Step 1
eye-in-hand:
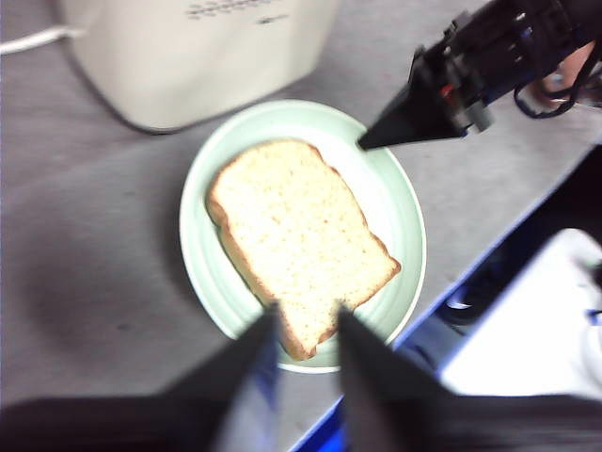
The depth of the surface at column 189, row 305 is 0.351 metres.
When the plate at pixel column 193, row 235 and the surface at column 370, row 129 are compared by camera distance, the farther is the surface at column 370, row 129.
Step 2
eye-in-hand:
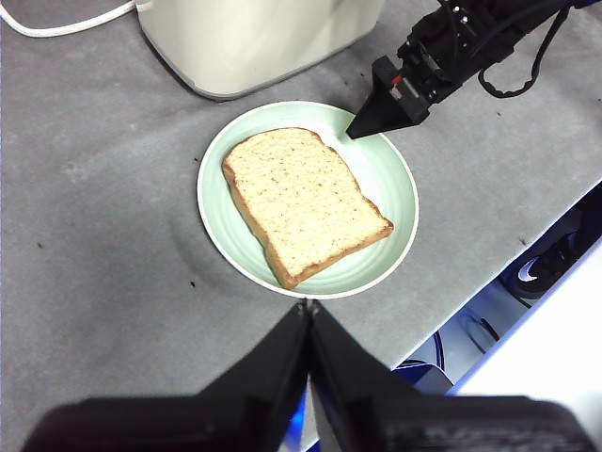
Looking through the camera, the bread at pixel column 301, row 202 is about 0.376 metres away.
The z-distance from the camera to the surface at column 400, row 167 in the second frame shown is 0.413 metres.
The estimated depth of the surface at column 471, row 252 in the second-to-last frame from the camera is 0.472 metres.
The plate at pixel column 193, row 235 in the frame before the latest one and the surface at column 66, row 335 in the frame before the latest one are 0.125 metres apart.
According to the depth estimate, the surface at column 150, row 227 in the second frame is 0.366 metres from the camera.
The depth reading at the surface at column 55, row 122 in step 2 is 0.393 metres.
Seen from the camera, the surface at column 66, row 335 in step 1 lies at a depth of 0.316 metres.
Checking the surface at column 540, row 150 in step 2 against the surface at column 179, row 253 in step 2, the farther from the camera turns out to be the surface at column 540, row 150 in step 2.
